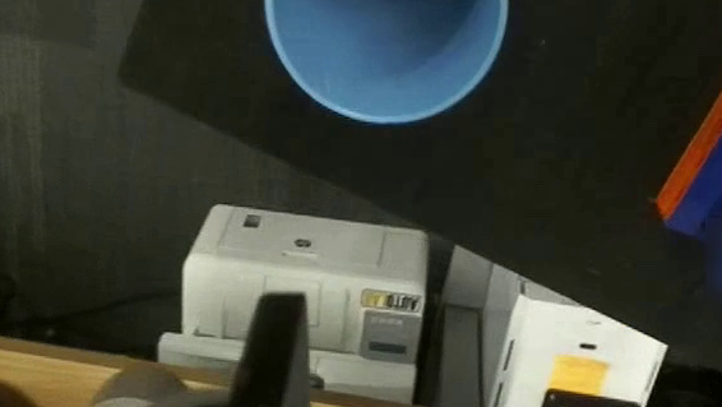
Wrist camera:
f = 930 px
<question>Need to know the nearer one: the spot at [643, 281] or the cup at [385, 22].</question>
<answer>the cup at [385, 22]</answer>
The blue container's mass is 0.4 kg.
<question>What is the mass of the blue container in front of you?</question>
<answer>The blue container has a mass of 0.4 kg.</answer>
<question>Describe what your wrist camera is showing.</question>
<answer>A blue round container sits on a dark surface, with a white printer-like machine, a white box-like object with a yellow patch, a strip of light wood and part of an orange and blue object also in view.</answer>
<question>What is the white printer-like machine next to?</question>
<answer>A white box-like object with a yellow patch</answer>
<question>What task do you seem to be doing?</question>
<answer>I seem to be moving my gripper around a tabletop, perhaps to handle the round item near the top, but the exact task isn't clear.</answer>
